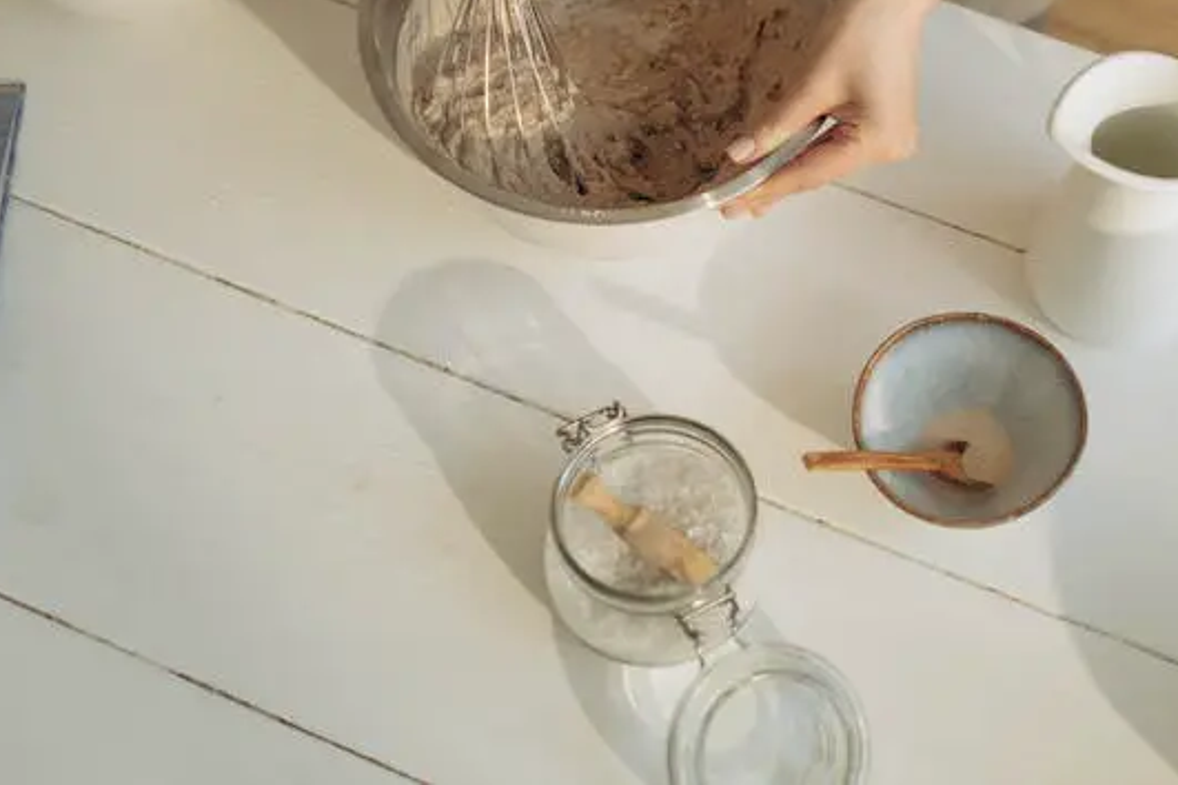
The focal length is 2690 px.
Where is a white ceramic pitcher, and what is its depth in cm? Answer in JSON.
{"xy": [1141, 194], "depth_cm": 125.5}
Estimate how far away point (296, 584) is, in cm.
126.2
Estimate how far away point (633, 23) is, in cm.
138.3
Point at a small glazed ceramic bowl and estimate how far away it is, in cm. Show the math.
Location: (981, 391)
Opposite edges: (857, 380), (1085, 444)
Size in the image = sqrt((1085 - 857)**2 + (444 - 380)**2) = 237 px
Real size ~ 11.5 cm
Distance = focal length * real size / size in the image = 2690 * 11.5 / 237 = 130.5 cm
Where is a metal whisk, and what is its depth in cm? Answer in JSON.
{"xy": [513, 23], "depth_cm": 136.2}
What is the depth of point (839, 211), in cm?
138.6
